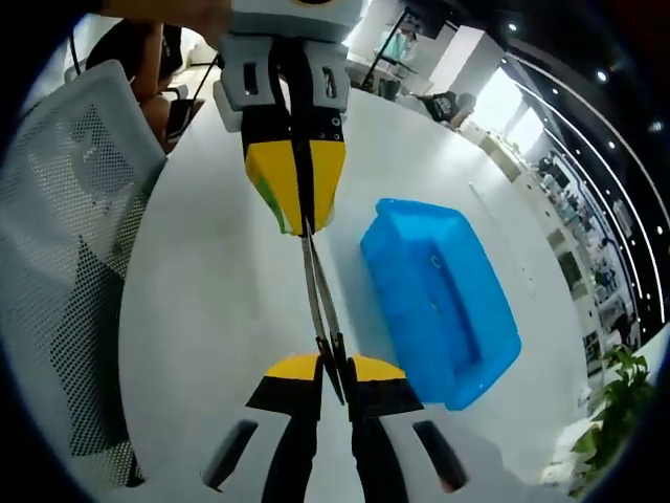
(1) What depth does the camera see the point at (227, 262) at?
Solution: ~152 mm
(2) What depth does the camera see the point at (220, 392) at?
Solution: ~103 mm
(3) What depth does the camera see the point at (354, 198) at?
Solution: ~241 mm
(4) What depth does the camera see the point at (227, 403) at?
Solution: ~101 mm
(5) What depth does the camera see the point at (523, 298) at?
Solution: ~284 mm
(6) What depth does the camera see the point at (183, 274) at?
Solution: ~133 mm
